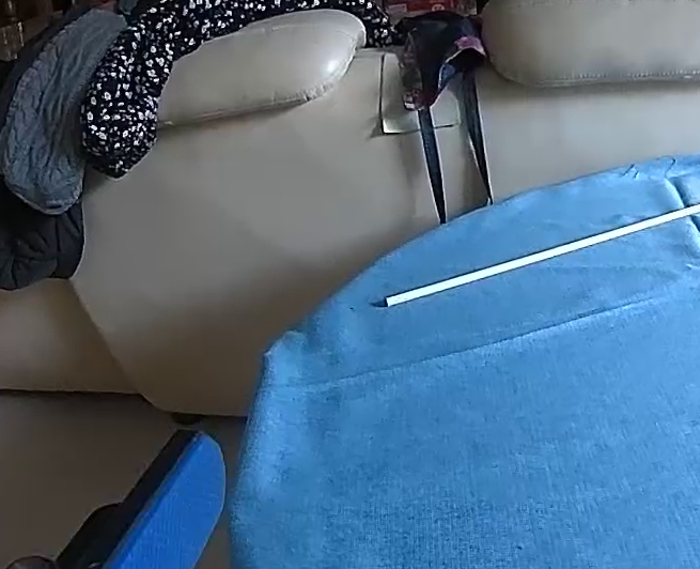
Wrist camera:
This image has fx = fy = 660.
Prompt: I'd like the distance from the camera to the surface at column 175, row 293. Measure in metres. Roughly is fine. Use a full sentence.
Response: The estimated depth of the surface at column 175, row 293 from the camera is 1.11m.

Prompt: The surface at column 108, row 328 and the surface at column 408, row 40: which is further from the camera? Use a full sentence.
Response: Checking the surface at column 108, row 328 against the surface at column 408, row 40, the farther from the camera turns out to be the surface at column 108, row 328.

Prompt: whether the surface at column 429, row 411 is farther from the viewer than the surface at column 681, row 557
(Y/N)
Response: Y.

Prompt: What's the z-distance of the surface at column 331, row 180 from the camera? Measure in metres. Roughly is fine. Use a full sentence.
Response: The distance from the camera to the surface at column 331, row 180 is 0.93m.

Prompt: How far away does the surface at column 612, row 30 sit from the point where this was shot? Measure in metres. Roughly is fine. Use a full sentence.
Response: From the lens, the surface at column 612, row 30 is about 0.72m away.

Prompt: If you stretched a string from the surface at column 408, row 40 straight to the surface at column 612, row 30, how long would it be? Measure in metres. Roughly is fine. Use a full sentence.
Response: The surface at column 408, row 40 and the surface at column 612, row 30 sit about 0.30m from each other.

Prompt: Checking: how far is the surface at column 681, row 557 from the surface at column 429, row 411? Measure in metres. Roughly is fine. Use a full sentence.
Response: distance from the surface at column 681, row 557 to the surface at column 429, row 411 is roughly 0.22m

